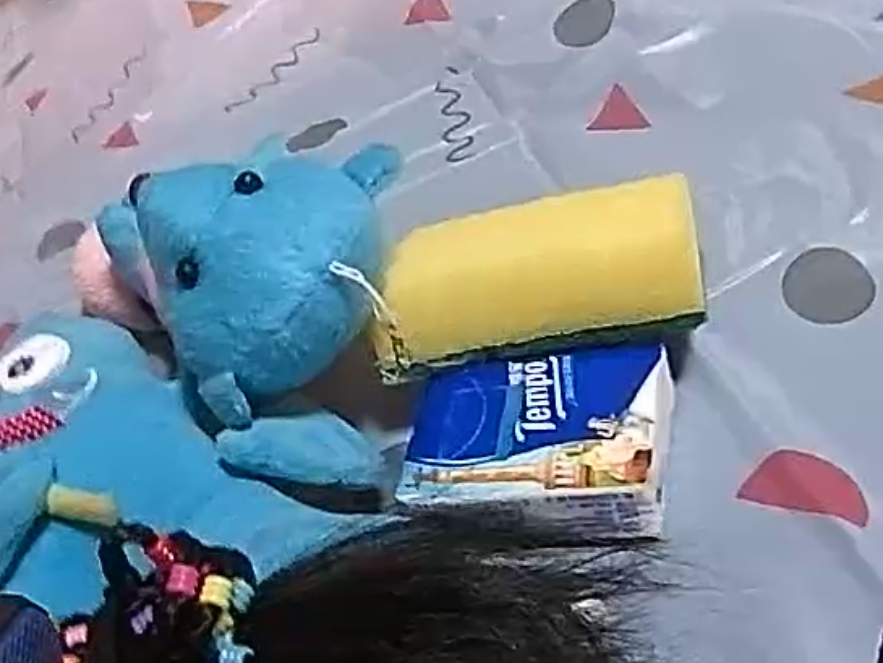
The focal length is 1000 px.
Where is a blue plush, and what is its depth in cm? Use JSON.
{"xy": [242, 252], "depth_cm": 26.0}
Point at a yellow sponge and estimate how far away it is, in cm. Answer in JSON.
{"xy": [611, 260], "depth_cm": 27.8}
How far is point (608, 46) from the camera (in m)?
0.418
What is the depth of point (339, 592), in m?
0.202
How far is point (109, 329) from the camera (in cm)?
33.2
